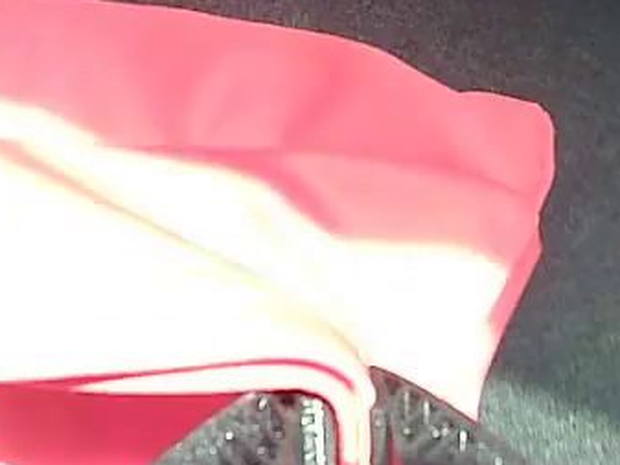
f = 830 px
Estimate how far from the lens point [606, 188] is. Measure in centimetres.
20.3 cm.
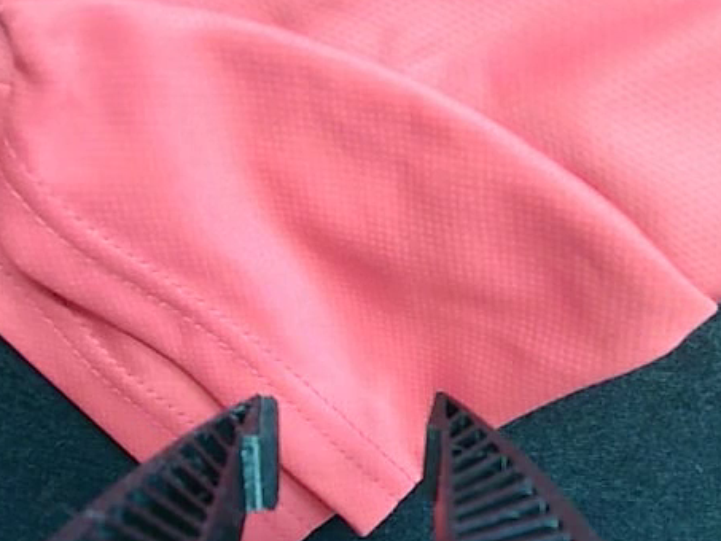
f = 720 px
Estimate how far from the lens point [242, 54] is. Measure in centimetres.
14.0 cm.
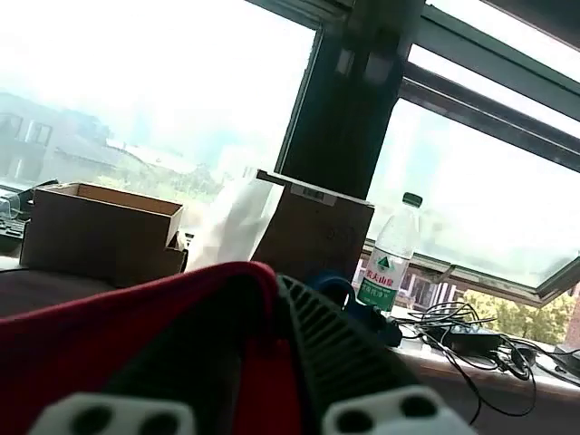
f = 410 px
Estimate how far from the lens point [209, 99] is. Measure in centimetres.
105.5 cm.
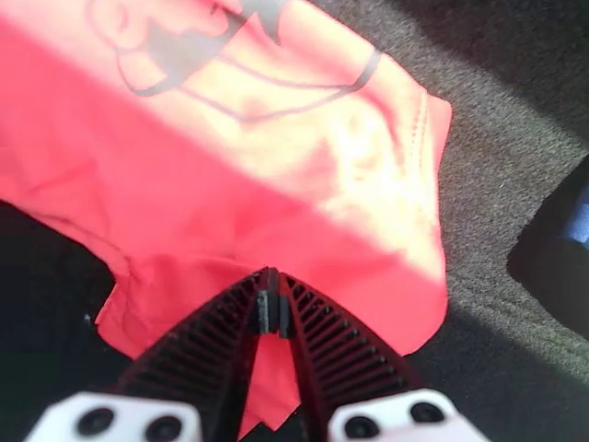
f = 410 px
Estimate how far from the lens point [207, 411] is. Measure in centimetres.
7.9 cm.
